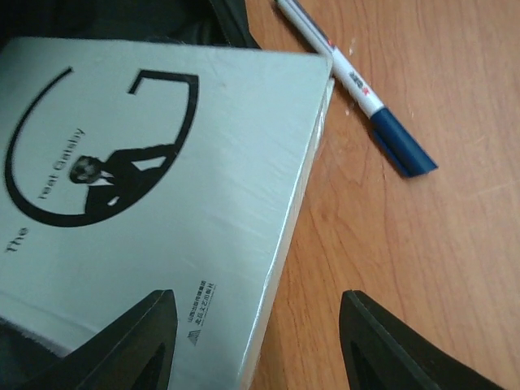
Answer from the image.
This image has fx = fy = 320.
(1) In the wrist cam, what up/down offset separates the end effector's pointing axis from the book at column 154, row 162 (mm)?
Solution: up 24
(2) gripper to the book at column 154, row 162: go left or go right?
Solution: left
(3) Suppose you drive the end effector forward by 100 mm. Would you still come up short of the book at column 154, row 162?
Solution: No.
